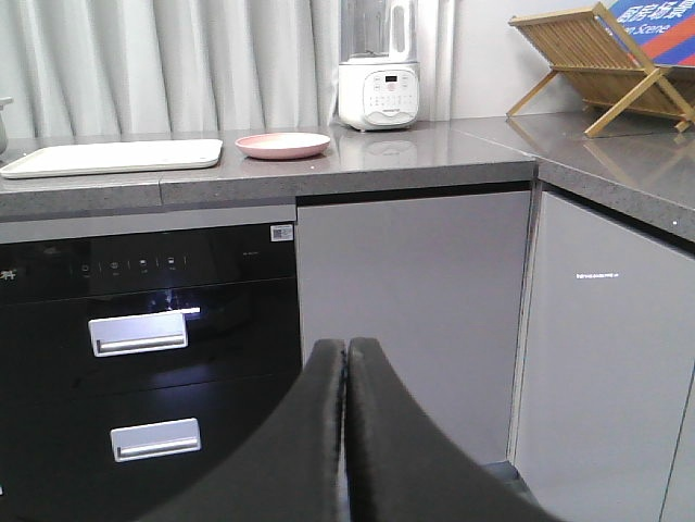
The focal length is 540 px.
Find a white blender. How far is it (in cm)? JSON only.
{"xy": [380, 67], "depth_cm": 133.0}
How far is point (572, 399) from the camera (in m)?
0.981
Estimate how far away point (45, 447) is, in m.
1.062
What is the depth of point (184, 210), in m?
0.938
